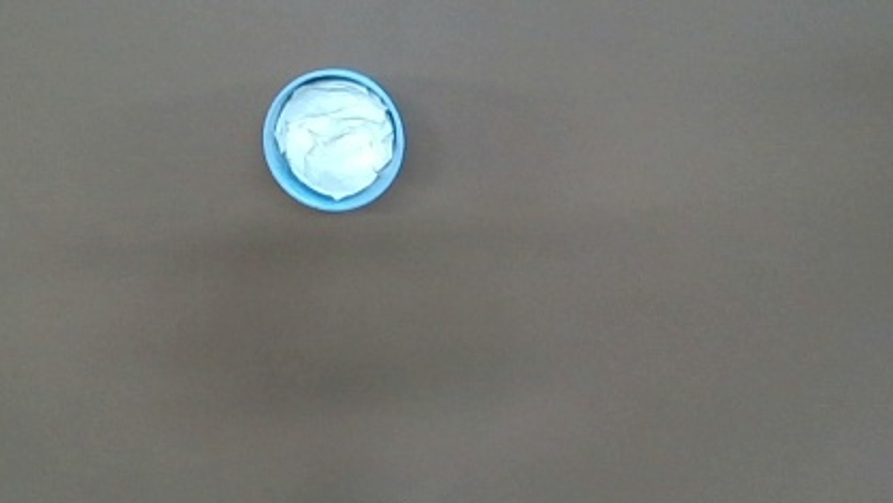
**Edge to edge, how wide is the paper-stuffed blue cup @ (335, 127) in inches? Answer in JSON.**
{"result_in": 3.2}

